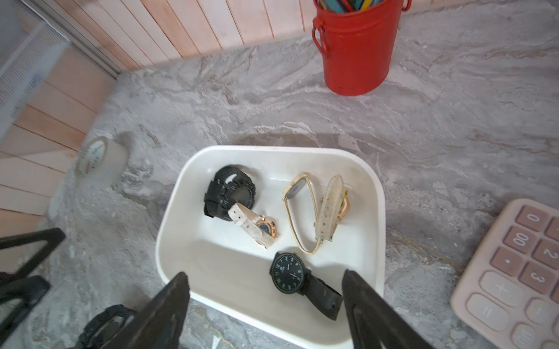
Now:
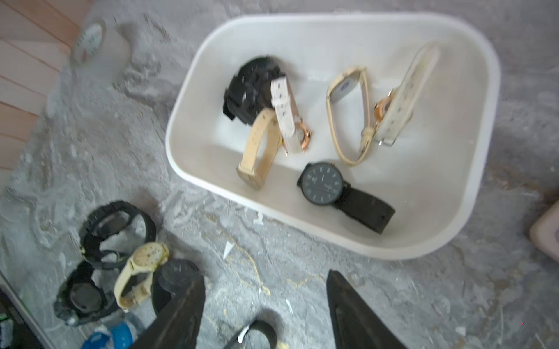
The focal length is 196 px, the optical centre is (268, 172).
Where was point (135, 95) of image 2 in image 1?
[131, 195]
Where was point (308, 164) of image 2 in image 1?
[277, 253]
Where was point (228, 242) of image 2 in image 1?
[215, 337]
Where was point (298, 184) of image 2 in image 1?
[270, 273]
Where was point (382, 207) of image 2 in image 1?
[332, 297]
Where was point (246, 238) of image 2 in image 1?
[230, 330]
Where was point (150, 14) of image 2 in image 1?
[144, 125]
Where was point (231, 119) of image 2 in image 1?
[212, 217]
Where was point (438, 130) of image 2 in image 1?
[364, 223]
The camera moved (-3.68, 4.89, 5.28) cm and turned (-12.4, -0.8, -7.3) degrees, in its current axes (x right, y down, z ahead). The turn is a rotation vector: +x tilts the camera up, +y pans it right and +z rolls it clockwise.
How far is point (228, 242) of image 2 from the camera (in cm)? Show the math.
Same point in image 1: (215, 337)
Lens distortion: small, but non-square pixels can throw off triangulation
Estimated depth: about 22.5 cm
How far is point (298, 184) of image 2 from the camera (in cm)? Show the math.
Same point in image 1: (270, 273)
Lens distortion: small, but non-square pixels can throw off triangulation
Estimated depth: about 20.2 cm
